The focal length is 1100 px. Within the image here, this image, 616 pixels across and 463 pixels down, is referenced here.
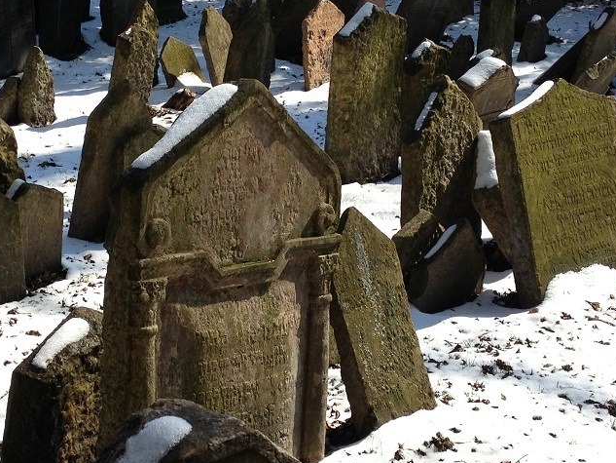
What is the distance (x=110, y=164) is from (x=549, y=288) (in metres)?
3.41

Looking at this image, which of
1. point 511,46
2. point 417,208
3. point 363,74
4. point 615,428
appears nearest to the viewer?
point 615,428

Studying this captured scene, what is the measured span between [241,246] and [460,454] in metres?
1.62

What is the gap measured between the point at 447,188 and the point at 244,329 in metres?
3.60

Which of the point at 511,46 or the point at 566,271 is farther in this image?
the point at 511,46

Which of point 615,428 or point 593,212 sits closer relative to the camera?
point 615,428

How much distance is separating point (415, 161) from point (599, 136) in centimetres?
132

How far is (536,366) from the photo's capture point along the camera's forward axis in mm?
6632

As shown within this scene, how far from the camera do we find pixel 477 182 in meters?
7.71

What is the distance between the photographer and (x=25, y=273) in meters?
7.68

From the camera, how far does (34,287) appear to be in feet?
25.0

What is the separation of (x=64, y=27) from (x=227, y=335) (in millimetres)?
9839

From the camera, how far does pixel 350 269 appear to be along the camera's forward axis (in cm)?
584

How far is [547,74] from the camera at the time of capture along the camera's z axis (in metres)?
12.3

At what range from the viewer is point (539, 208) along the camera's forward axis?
7.43m

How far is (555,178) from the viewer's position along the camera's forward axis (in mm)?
7540

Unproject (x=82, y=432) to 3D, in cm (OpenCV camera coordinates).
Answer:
(-102, 91, 493)

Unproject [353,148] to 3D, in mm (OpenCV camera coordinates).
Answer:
(424, -767, 10194)

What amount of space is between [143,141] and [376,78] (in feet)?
8.94

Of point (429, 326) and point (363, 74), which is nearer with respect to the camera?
point (429, 326)

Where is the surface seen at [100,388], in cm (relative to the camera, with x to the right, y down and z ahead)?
(-92, 69, 483)

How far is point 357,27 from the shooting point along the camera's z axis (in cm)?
989

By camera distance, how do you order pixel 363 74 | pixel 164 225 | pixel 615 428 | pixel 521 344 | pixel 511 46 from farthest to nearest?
pixel 511 46 → pixel 363 74 → pixel 521 344 → pixel 615 428 → pixel 164 225
